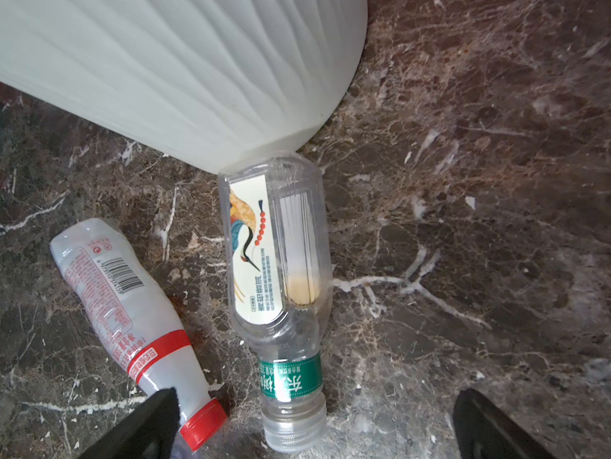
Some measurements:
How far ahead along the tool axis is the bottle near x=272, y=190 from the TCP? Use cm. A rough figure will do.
9 cm
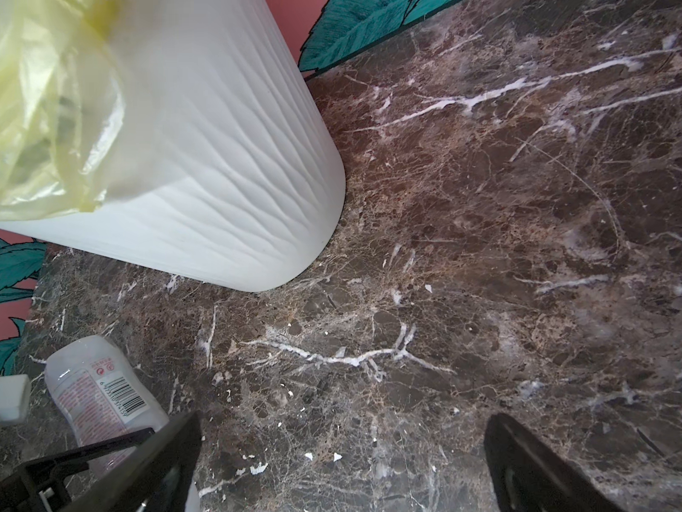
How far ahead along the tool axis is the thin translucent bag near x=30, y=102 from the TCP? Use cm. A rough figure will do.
5 cm
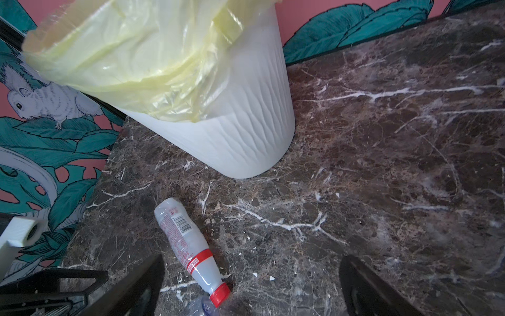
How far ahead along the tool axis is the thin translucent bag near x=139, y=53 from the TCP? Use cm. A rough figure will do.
9 cm
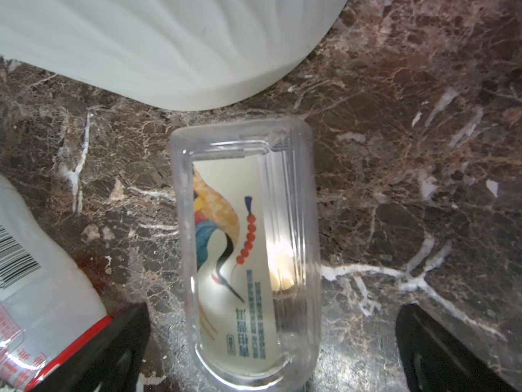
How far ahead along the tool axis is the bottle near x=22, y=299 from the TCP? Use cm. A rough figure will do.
3 cm
